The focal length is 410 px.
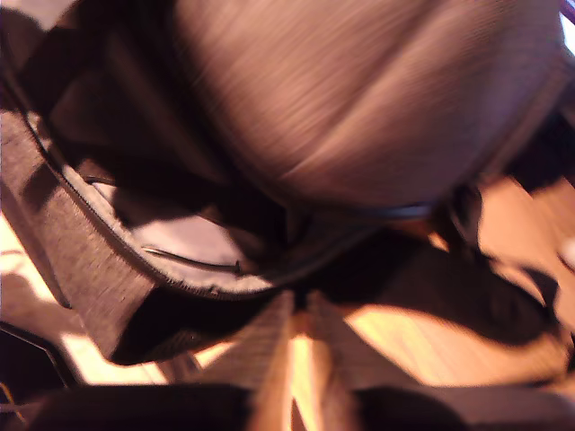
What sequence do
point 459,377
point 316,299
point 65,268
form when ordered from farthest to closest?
point 459,377 → point 65,268 → point 316,299

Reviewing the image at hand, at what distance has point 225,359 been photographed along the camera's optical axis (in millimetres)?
87

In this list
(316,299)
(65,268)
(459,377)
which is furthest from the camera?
(459,377)

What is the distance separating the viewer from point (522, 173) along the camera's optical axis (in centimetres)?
52.8

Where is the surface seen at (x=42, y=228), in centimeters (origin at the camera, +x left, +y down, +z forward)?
(15.0, 0.6, 24.4)

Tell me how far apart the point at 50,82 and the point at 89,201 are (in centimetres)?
8.6

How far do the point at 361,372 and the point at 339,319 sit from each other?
1.04 inches

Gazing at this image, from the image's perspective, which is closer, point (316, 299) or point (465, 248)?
point (316, 299)

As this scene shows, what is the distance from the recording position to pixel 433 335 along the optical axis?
1.235ft

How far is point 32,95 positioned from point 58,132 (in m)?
0.030

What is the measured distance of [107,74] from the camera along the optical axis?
26.3cm

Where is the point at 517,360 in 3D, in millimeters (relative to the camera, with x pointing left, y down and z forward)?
(-219, 140, 400)

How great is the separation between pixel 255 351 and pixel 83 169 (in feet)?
0.692

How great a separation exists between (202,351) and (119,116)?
0.172 metres

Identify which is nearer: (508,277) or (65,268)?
(65,268)

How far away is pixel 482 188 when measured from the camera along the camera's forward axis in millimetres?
502

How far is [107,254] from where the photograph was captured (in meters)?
0.241

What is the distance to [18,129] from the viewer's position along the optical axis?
0.252 meters

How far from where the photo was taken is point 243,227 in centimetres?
27.0

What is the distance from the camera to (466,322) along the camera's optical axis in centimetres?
39.4

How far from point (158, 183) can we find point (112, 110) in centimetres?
5.6

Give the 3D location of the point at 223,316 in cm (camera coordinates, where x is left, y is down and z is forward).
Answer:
(4.9, 6.8, 28.1)

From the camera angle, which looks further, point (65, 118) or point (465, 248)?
point (465, 248)
